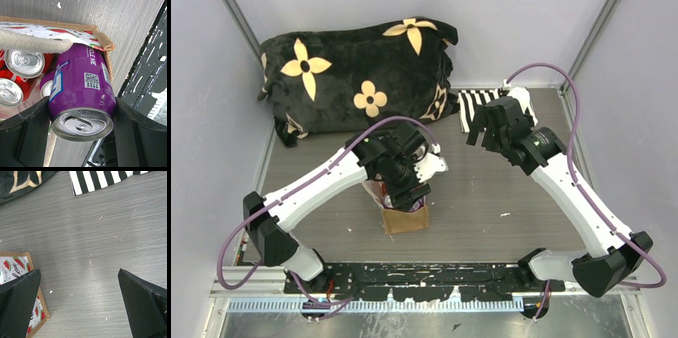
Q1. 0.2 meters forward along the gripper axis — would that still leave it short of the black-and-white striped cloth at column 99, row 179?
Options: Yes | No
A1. Yes

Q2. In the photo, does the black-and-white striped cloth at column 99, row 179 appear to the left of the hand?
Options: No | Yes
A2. No

